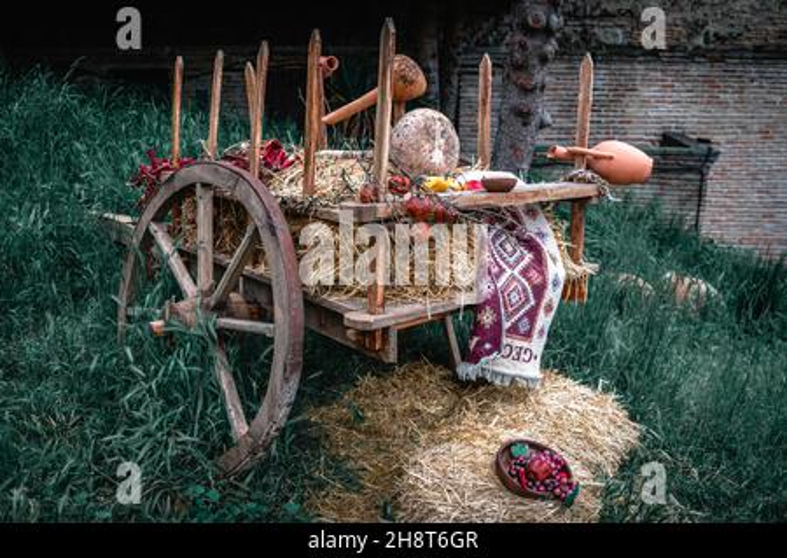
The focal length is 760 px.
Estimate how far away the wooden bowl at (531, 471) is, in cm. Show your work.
Opposite edges: (494, 464), (577, 482)
Physical span: about 34.2 cm
Apparent span = sqrt((577 - 494)^2 + (482 - 464)^2) = 85 px
Distance = focal length * physical span / apparent span = 760 * 34.2 / 85 = 305.8 cm
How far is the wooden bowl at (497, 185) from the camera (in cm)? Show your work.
Opposite edges: (481, 182), (517, 182)
Physical span: about 14.6 cm
Apparent span = 517 - 481 = 36 px
Distance = focal length * physical span / apparent span = 760 * 14.6 / 36 = 308.2 cm
